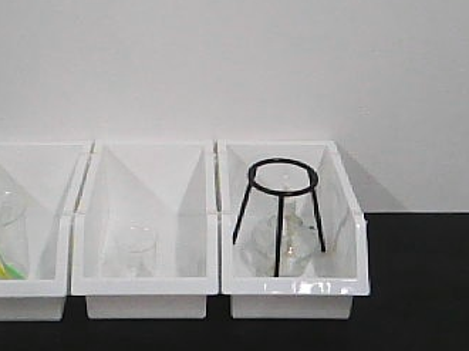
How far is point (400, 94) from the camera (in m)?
0.89
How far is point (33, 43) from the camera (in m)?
0.86
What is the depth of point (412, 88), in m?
0.89
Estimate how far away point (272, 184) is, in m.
0.92
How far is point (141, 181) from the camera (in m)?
0.93
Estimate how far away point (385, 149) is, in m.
0.92
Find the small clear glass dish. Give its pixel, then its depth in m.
(141, 230), 0.922 m
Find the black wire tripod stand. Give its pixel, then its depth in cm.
(279, 193), 92.3 cm
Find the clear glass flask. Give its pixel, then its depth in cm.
(299, 229), 82.6 cm
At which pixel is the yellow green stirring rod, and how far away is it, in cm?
(2, 269), 83.2 cm
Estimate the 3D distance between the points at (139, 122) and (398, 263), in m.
0.37
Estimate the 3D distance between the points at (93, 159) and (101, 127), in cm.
5.1
